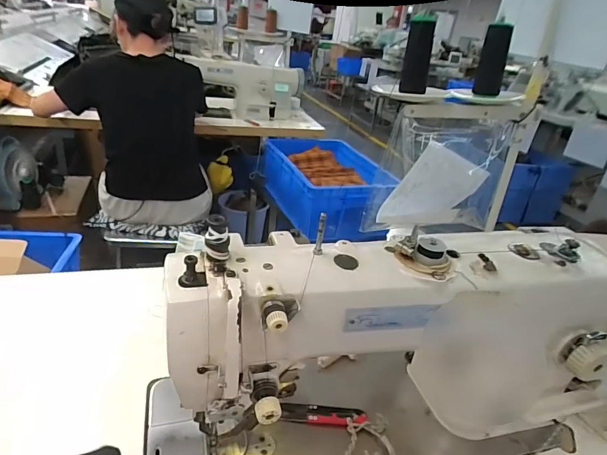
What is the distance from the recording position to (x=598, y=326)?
44.4 cm

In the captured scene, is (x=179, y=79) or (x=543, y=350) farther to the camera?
(x=179, y=79)

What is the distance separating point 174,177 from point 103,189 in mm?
240

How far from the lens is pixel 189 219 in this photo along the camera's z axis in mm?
1418

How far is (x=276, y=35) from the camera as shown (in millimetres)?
2016

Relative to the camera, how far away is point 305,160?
1685 millimetres

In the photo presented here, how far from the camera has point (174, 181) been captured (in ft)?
4.34

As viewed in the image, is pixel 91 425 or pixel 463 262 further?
pixel 91 425

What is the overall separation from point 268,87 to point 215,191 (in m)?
0.51

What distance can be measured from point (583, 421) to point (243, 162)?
6.025 feet

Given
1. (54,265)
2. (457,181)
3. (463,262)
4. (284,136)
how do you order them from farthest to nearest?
(284,136) > (54,265) > (457,181) > (463,262)

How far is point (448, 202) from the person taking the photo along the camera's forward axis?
2.651 feet

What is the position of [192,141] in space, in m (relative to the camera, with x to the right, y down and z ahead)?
(-0.366, -0.283, 1.311)

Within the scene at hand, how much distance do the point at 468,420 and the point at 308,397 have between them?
0.20m

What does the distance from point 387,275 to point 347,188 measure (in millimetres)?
988

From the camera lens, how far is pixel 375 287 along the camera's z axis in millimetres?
325

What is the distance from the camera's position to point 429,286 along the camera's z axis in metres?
0.34

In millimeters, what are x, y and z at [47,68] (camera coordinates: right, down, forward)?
(-1500, -933, 2335)

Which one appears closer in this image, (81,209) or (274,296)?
(274,296)

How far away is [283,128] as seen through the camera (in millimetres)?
1737

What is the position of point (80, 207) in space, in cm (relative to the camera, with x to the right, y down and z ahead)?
(-85.7, -7.7, 153.0)

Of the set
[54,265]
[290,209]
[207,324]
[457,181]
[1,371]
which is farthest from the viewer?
[290,209]

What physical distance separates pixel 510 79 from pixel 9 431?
88.9 cm
